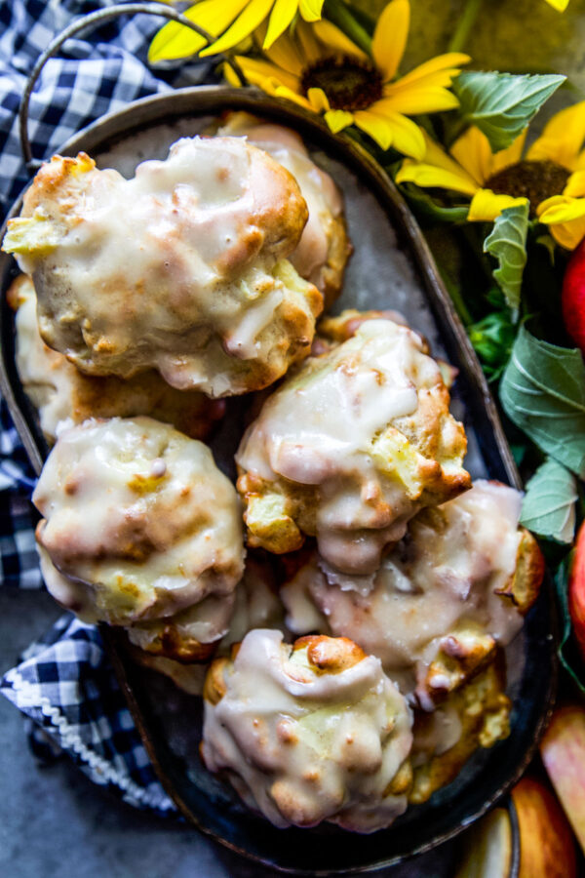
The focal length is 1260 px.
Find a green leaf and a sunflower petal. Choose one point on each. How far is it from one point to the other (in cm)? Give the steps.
Green leaf: pixel (502, 102), depth ≈ 48.2 cm
Sunflower petal: pixel (418, 99), depth ≈ 48.9 cm
Offset in the image plane ≈ 3.1 cm
Depth offset = 48.9 - 48.2 = 0.7 cm
Total distance = √(offset in the image plane² + depth offset²) = √(3.1² + 0.7²) = 3.2 cm
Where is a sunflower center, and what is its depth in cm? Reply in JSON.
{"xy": [529, 181], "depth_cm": 50.8}
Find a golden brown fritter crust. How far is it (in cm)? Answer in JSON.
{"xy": [351, 447], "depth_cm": 42.7}
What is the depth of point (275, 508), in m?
0.43
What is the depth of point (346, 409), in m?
0.43
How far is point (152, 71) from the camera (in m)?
0.54
